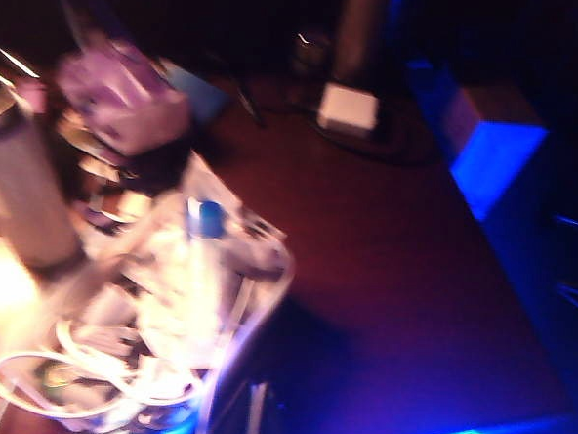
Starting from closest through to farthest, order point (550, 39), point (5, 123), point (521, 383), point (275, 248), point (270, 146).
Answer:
point (5, 123), point (275, 248), point (521, 383), point (270, 146), point (550, 39)

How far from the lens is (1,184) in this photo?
1.232ft

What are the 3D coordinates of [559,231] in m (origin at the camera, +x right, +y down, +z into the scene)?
(0.974, 0.051, 1.579)

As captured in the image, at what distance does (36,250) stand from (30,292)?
4.2cm

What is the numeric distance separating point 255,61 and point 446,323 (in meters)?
0.511

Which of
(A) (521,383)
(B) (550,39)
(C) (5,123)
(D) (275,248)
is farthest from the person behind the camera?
(B) (550,39)

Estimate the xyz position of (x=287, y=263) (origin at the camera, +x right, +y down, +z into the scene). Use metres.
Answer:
(-0.001, 0.044, 0.419)

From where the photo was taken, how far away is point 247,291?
417 millimetres

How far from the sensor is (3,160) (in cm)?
35.8

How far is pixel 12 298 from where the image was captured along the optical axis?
1.467 ft

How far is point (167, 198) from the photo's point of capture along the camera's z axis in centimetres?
44.7

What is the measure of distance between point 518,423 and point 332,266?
0.244 meters

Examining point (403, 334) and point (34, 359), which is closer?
point (34, 359)

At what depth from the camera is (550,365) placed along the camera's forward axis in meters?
0.481

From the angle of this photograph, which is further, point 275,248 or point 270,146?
point 270,146

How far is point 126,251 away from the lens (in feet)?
1.349

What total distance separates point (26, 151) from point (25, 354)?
16.1 centimetres

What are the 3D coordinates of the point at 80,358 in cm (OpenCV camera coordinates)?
(-16.2, 11.0, 35.3)

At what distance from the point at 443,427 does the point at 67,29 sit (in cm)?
68.9

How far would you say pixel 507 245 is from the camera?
1514 mm

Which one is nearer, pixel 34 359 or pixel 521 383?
pixel 34 359

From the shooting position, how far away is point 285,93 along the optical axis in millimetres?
705

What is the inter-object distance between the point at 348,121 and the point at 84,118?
13.84 inches
